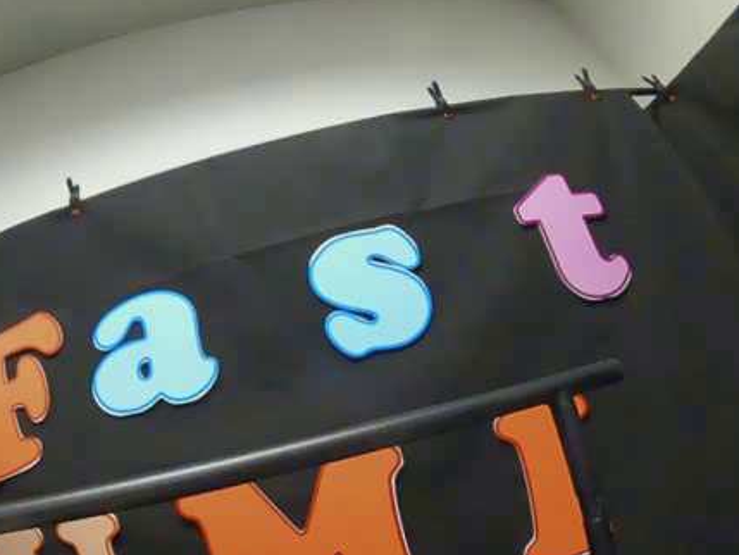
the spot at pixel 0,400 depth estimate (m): 0.839
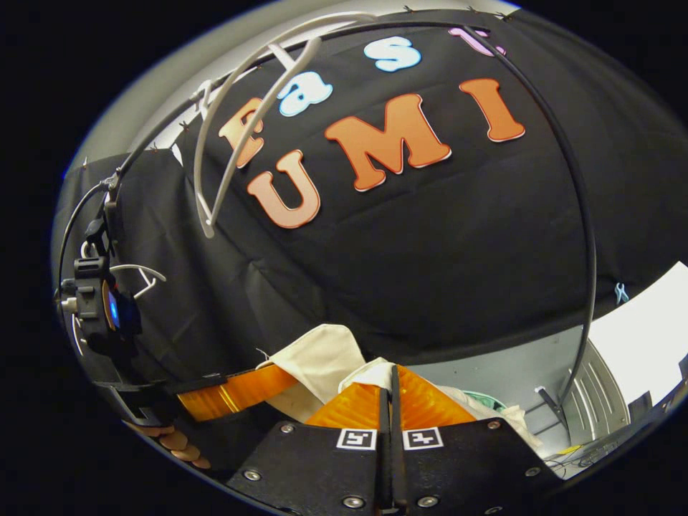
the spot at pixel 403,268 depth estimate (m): 0.819
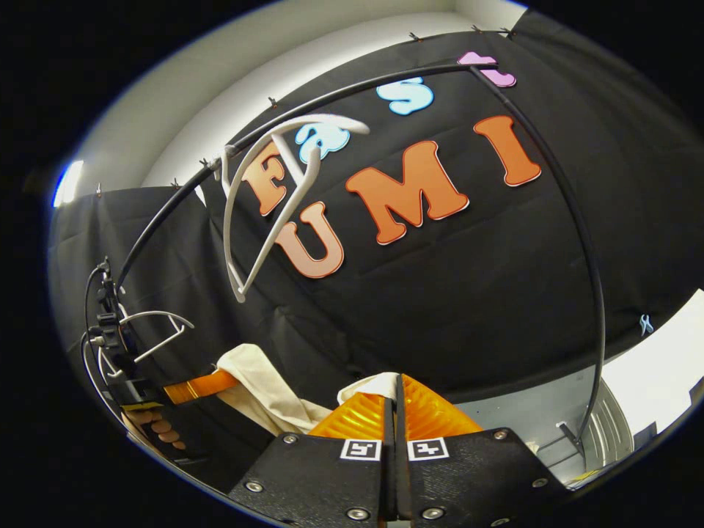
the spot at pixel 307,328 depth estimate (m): 0.986
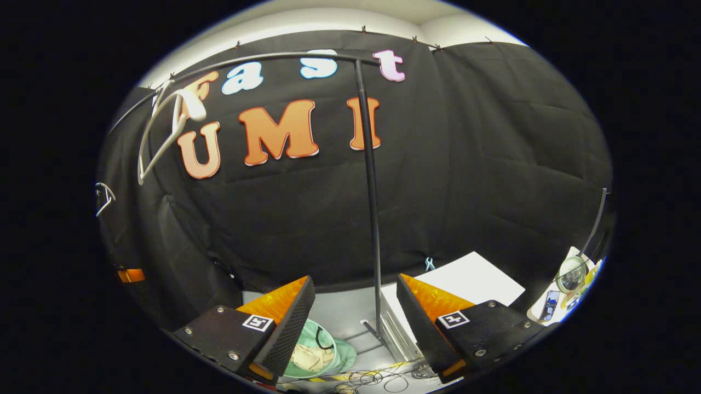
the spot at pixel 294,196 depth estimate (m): 0.777
